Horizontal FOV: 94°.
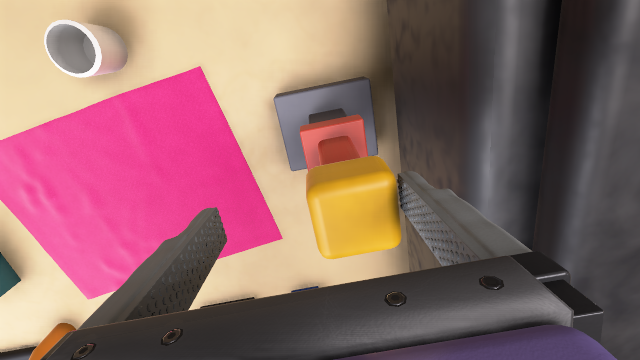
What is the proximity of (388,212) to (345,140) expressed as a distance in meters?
0.110

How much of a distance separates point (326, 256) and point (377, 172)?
5.9cm

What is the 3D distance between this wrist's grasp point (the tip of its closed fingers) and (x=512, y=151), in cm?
14.4

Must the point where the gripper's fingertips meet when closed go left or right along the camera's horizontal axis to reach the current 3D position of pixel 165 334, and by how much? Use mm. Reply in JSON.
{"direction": "left", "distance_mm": 29}

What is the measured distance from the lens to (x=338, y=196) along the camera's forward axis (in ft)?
0.532

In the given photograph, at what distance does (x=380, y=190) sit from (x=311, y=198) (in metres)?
0.038

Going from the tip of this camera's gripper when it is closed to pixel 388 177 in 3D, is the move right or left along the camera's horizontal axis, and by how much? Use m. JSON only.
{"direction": "right", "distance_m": 0.043}

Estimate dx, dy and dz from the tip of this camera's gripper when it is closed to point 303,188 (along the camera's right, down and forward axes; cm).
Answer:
(-1.9, -0.4, 26.6)

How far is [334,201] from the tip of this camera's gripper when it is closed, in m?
0.027

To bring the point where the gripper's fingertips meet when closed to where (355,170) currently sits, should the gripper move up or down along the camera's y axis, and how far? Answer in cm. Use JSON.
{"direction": "up", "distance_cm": 2.3}

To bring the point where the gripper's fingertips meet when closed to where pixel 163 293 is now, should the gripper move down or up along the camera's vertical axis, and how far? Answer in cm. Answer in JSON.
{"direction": "down", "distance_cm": 2.6}

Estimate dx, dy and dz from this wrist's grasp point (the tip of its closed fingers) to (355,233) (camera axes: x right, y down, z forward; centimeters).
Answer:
(2.7, 1.4, -1.3)

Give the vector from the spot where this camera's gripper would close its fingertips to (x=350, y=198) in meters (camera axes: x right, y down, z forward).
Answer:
(0.023, -0.007, -0.022)

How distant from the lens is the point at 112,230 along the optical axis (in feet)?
1.514

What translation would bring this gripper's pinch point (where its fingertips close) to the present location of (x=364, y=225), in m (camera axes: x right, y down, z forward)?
(0.032, 0.009, -0.015)

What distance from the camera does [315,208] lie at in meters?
0.165

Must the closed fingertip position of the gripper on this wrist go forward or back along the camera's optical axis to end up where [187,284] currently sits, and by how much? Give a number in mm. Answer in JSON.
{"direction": "back", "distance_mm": 52}

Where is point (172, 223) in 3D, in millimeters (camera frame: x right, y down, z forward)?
(-229, 67, 463)

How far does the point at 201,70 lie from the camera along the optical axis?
1.237 ft

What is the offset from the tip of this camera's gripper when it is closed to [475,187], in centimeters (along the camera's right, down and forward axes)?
(12.4, -1.2, 4.1)
